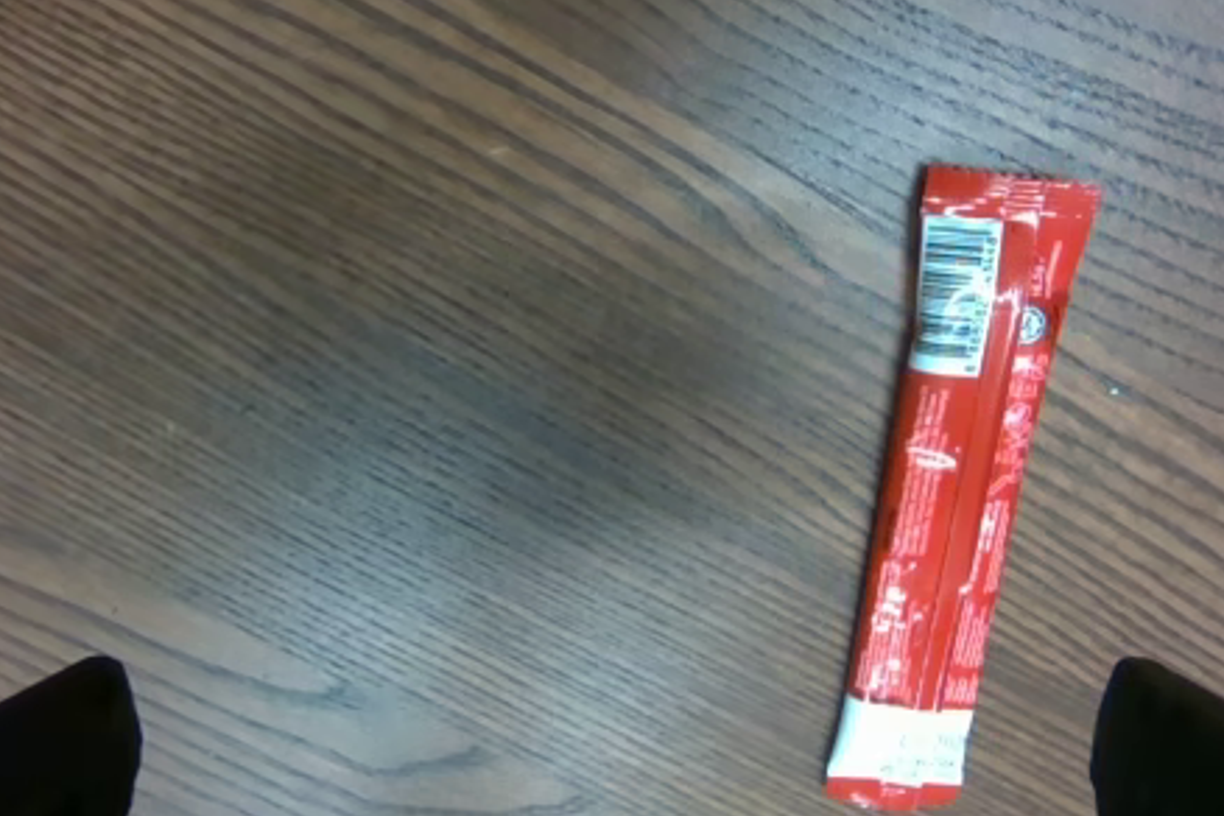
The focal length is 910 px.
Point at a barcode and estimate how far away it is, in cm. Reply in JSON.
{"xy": [962, 241], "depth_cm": 18.8}
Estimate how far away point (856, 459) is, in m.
0.209
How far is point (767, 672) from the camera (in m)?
0.226
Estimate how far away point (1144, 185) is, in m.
0.188
